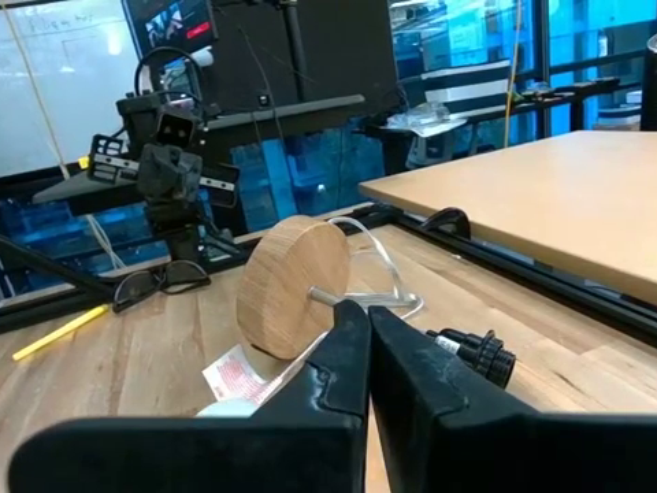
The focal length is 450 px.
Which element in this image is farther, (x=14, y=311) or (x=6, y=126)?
(x=6, y=126)

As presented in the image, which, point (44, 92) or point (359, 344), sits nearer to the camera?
point (359, 344)

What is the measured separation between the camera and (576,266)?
21.25 inches

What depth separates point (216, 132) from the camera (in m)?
1.017

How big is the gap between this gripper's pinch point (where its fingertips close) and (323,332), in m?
0.360

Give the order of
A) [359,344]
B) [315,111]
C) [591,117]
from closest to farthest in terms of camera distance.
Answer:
[359,344]
[315,111]
[591,117]

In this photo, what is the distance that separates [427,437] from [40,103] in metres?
2.738

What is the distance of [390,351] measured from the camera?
8.0cm

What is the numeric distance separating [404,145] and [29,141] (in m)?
1.994

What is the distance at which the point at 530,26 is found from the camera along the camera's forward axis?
129.16 inches

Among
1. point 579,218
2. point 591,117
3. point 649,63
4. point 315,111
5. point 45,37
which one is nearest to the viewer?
point 579,218

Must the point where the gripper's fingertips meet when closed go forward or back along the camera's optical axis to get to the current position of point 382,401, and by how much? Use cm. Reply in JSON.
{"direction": "back", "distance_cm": 2.2}

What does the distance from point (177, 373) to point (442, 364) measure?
1.473 feet

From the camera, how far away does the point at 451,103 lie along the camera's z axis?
2430mm

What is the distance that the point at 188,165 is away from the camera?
0.642 metres

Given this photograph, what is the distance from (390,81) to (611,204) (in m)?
2.065

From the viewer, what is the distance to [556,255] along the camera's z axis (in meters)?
0.569

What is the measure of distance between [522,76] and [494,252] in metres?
3.254

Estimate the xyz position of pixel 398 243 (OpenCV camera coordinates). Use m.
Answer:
(0.113, -0.005, 0.719)

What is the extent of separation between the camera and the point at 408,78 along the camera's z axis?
8.838ft

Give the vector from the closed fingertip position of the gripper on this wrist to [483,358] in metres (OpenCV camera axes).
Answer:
(0.108, 0.066, 0.230)

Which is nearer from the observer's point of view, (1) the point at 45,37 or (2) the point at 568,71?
(1) the point at 45,37

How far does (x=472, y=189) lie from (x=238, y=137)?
536 mm

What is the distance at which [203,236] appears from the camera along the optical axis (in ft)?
2.479

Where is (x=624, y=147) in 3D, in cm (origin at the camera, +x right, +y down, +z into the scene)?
(67.6, -22.6, 101.3)

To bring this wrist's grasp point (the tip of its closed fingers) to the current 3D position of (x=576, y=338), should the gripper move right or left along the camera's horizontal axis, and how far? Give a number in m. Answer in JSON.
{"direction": "right", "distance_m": 0.218}

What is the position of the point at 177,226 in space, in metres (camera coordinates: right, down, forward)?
(-0.241, -0.031, 0.708)
